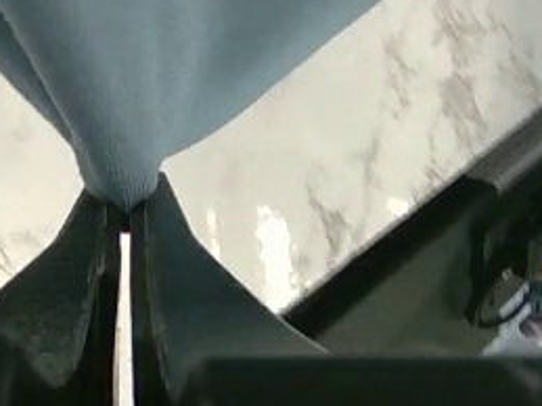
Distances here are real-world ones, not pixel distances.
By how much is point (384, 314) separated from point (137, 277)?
1.109 ft

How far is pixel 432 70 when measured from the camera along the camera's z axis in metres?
0.385

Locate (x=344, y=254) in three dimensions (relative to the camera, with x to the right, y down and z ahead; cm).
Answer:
(3.1, 2.2, 38.3)

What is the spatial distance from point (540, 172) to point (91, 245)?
0.431 m

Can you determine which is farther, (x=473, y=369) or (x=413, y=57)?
(x=413, y=57)

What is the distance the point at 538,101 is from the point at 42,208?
33.3 cm

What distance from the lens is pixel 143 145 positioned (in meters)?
0.149

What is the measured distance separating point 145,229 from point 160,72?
0.063 m

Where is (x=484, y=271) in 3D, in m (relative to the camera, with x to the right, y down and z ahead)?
(0.115, 0.035, 0.483)

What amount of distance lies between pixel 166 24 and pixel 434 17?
22.1 centimetres

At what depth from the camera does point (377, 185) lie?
0.383 metres

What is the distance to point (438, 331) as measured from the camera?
476mm

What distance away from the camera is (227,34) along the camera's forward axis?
7.48 inches

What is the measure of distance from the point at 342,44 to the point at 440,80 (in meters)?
0.084

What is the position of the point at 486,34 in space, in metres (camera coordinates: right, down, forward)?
(0.103, -0.083, 0.412)

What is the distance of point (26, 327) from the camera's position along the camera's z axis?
0.080 meters

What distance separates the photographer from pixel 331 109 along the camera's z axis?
335 mm

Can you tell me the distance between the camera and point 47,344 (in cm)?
7.6

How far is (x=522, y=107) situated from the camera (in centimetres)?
47.2
